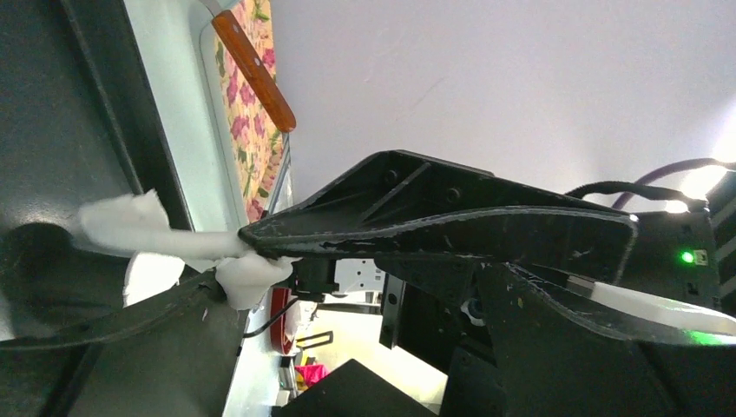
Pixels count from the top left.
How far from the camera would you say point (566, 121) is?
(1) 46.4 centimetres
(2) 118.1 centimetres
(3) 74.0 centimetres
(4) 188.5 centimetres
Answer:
(3) 74.0 centimetres
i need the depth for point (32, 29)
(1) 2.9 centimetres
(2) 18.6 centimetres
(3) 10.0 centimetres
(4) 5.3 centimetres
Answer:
(2) 18.6 centimetres
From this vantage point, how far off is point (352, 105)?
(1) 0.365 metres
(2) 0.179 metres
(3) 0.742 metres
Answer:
(3) 0.742 metres
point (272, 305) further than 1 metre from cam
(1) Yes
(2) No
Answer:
(2) No
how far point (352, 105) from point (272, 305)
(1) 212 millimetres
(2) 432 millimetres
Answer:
(2) 432 millimetres
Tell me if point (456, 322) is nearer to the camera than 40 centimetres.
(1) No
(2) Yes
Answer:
(2) Yes
